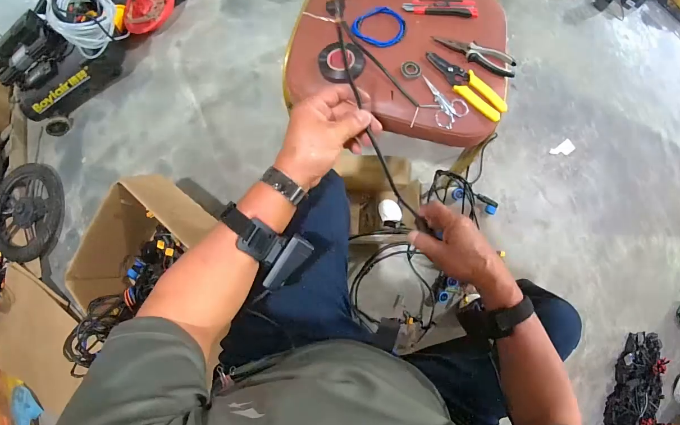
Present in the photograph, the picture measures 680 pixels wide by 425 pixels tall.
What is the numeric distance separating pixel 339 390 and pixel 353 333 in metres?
0.20

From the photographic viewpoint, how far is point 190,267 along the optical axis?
0.33 meters

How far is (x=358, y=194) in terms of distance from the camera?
37.99 inches

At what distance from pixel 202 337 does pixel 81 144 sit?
118.4 cm

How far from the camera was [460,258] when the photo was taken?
15.99 inches

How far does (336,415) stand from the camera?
24.9 cm

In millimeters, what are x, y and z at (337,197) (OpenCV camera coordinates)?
(-3, -21, 484)

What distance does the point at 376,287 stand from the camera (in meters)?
0.94

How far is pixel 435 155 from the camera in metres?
1.01

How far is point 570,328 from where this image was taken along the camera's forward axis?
455 mm

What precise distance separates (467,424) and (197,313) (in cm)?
44.2

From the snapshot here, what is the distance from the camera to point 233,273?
0.34 meters

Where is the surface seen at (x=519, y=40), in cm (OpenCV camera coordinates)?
(63.0, -62.3, 100.1)

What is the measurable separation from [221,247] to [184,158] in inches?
31.12

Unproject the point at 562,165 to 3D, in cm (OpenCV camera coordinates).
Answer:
(72.5, -15.8, 95.4)

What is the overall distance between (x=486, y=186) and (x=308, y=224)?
2.289ft

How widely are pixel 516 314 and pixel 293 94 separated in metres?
0.47

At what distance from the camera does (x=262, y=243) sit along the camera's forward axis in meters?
0.36
